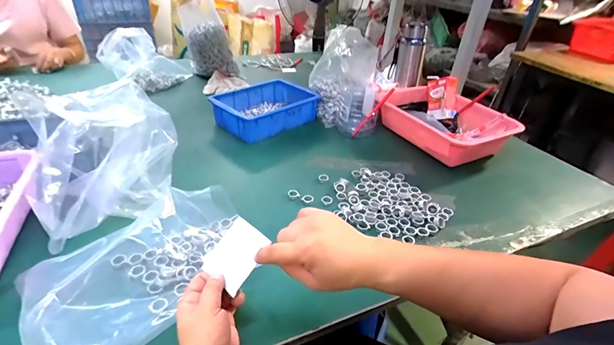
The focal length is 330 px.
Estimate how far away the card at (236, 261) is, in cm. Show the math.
Edges: (255, 228), (214, 277)
Actual size ≈ 7.4 cm
Size in pixels = √((255 - 214)² + (277 - 228)²) = 64 px
Distance from the camera = focal length × actual size / size in pixels = 330 × 7.4 / 64 = 38.2 cm
